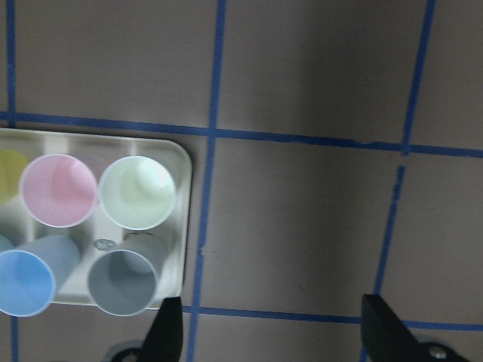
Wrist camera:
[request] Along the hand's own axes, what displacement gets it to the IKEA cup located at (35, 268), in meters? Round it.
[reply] Left 0.25 m; down 0.07 m; forward 0.24 m
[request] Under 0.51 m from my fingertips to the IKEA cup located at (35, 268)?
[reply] Yes
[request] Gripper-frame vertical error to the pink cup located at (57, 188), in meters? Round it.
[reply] Up 0.03 m
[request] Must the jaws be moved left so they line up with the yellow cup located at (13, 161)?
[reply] Yes
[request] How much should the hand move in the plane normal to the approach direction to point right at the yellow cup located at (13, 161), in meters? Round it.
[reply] Left 0.28 m; up 0.06 m
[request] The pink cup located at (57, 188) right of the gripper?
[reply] No
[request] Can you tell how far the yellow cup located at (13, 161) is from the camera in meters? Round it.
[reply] 0.40 m
